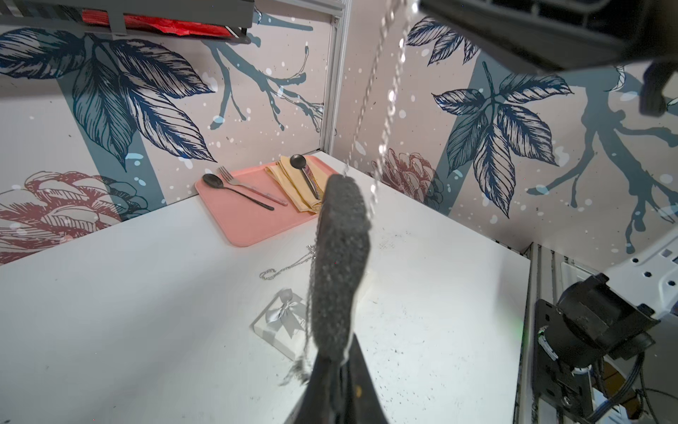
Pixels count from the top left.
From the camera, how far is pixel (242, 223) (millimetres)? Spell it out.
five hundred twenty-eight millimetres
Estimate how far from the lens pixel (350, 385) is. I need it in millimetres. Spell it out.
sixty-seven millimetres
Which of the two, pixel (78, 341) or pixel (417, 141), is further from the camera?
pixel (417, 141)
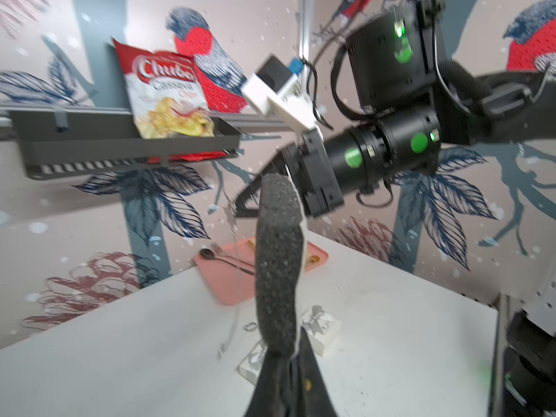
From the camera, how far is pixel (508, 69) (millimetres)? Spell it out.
five hundred fourteen millimetres
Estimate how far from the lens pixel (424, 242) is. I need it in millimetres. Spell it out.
seven hundred forty-one millimetres
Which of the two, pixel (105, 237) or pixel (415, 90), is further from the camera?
pixel (105, 237)
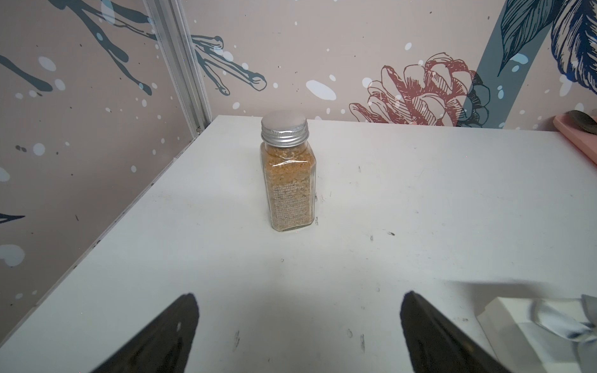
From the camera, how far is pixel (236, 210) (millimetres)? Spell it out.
two hundred sixty-seven millimetres
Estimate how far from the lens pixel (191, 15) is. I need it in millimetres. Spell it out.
three hundred eighty millimetres
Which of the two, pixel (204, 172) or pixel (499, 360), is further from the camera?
pixel (204, 172)
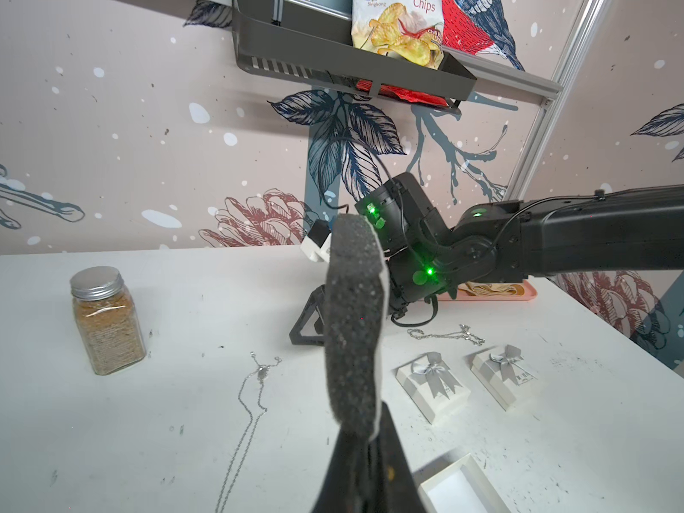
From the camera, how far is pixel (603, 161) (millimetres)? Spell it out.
six hundred forty-four millimetres
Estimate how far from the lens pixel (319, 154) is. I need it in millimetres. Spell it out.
six hundred thirty-seven millimetres
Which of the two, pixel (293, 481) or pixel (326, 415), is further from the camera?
pixel (326, 415)
